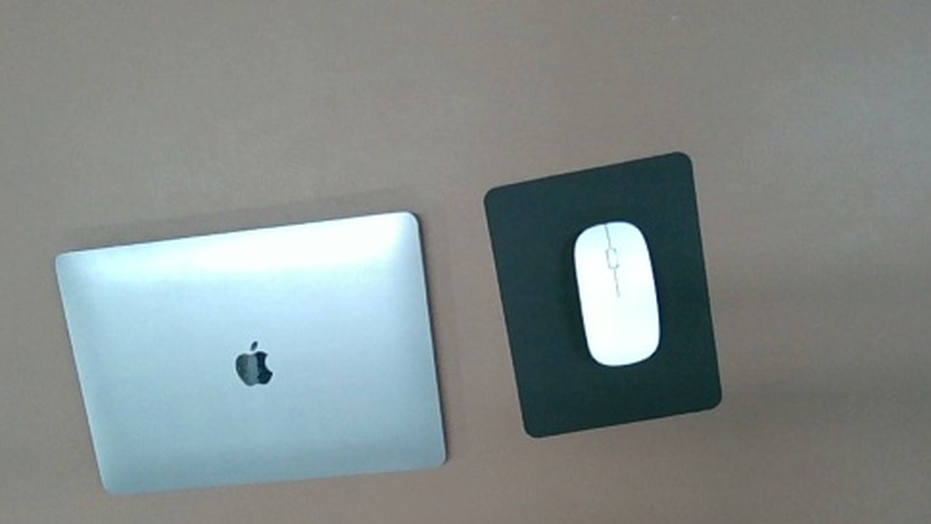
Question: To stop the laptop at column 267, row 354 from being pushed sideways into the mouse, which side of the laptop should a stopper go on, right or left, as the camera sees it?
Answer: right

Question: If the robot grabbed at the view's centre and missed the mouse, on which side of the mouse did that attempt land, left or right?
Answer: left

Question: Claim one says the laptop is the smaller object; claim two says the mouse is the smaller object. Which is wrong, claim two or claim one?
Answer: claim one

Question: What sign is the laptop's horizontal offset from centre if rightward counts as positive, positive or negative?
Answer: negative

